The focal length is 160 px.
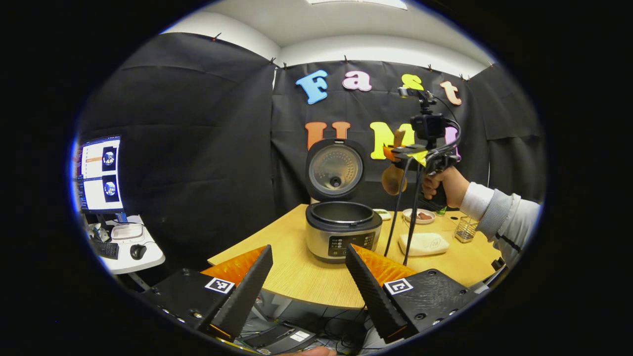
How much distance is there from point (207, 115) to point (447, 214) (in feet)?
5.151

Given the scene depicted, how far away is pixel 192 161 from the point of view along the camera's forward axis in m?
0.618

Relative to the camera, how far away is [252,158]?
96.4 centimetres

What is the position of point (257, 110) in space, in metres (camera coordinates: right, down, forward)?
(-0.416, -0.559, 0.943)

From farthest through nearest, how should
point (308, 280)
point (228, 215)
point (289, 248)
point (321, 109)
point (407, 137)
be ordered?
point (321, 109), point (407, 137), point (228, 215), point (289, 248), point (308, 280)

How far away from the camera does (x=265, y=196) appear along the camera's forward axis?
107.7 centimetres

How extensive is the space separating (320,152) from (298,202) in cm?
71.4

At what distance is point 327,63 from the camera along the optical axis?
962 millimetres

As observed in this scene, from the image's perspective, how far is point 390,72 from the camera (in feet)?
2.807

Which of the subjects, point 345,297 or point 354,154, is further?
point 354,154

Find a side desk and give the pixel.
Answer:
(126, 247)

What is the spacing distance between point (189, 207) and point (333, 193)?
73.4 centimetres

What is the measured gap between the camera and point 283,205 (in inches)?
45.56

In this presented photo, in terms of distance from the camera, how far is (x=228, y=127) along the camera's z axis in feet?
2.564

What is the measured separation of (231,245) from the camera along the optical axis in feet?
2.702

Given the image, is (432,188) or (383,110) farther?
(383,110)

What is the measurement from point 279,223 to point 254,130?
708 mm

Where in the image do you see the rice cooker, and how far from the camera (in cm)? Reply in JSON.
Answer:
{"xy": [341, 233], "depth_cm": 35.8}

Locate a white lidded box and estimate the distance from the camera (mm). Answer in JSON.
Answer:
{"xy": [423, 243], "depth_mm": 407}

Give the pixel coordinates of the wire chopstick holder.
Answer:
(466,228)

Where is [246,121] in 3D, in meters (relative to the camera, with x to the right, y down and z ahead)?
(-0.457, -0.433, 0.886)
